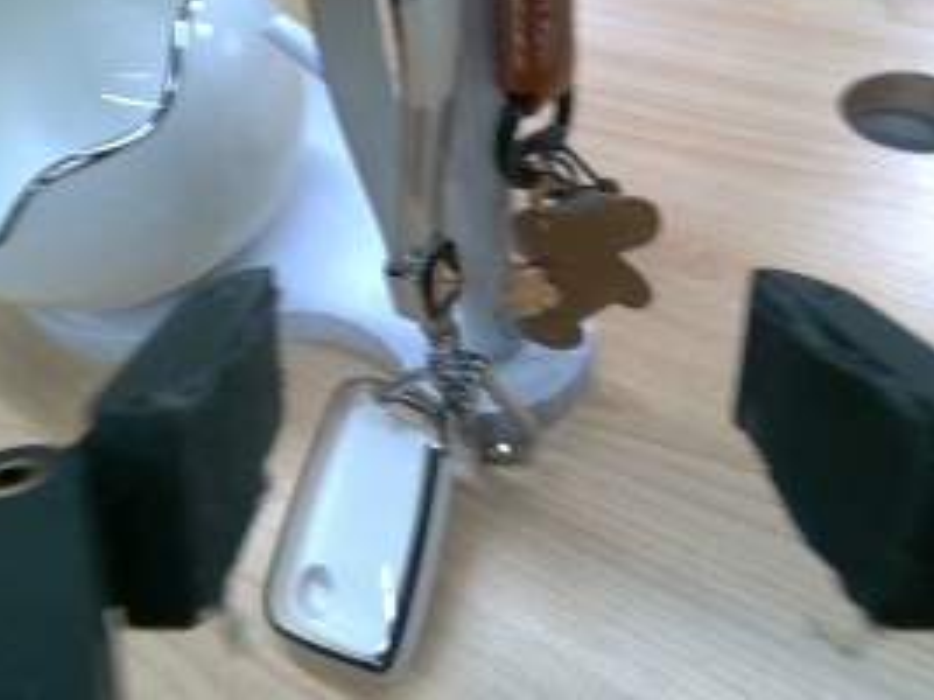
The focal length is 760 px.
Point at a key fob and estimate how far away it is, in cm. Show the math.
Pixel: (351, 572)
Edge pixels: (327, 651), (402, 407)
Apparent span = sqrt((402 - 327)^2 + (651 - 407)^2) = 255 px
Actual span: about 5.9 cm
Depth = focal length * actual span / apparent span = 760 * 5.9 / 255 = 17.6 cm
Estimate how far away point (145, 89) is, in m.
0.274
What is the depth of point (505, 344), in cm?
21.6
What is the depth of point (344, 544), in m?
0.185
